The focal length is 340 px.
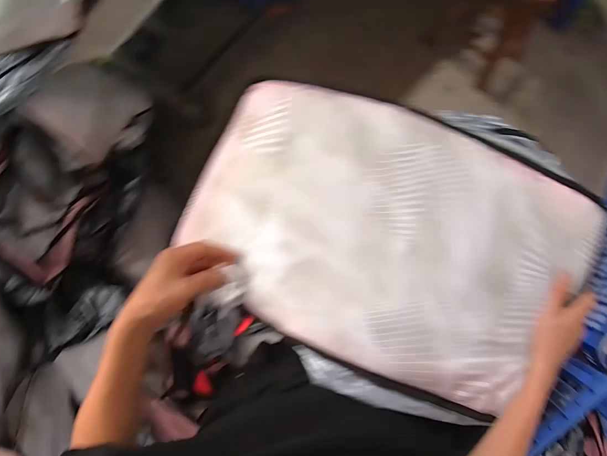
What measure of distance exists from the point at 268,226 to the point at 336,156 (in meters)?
0.12

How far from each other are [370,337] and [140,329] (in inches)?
10.65

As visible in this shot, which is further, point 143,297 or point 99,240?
point 99,240

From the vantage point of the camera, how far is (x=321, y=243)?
404 millimetres

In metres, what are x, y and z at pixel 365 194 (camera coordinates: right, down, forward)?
(0.076, -0.041, 0.409)

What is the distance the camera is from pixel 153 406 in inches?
33.53

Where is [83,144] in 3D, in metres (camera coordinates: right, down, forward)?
(-0.471, -0.188, 0.603)

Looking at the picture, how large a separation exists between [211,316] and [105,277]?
14.35 inches

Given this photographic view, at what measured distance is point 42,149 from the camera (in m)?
0.62

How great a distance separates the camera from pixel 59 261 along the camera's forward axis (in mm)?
695

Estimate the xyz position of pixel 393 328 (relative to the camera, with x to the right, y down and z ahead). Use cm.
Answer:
(10.8, 11.8, 38.0)

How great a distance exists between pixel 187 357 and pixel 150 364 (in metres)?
0.13

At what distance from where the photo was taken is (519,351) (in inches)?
14.38

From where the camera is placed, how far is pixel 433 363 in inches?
14.75

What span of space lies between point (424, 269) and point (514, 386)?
0.23 metres

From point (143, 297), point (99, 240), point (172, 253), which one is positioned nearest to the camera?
point (143, 297)

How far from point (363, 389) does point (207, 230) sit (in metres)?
0.30

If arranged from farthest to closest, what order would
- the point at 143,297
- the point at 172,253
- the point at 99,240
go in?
the point at 99,240
the point at 172,253
the point at 143,297

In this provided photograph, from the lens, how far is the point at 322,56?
43.51 inches

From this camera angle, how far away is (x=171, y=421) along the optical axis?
82.2cm

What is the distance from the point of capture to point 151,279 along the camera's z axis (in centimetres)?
36.7

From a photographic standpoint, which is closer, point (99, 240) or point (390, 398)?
point (390, 398)
